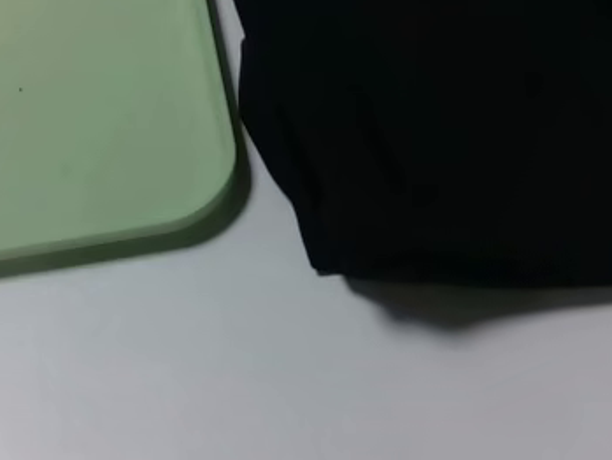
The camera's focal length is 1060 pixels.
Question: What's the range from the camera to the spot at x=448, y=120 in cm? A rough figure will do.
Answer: 43 centimeters

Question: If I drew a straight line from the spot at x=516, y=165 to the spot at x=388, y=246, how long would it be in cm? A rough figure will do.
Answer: 6 centimeters

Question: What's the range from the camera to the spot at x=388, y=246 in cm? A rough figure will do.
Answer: 41 centimeters

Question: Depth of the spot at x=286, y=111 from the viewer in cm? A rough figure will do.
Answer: 42 centimeters

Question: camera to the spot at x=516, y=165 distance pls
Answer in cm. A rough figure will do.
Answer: 42 centimeters

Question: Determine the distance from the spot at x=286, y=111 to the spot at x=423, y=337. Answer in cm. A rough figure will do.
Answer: 10 centimeters

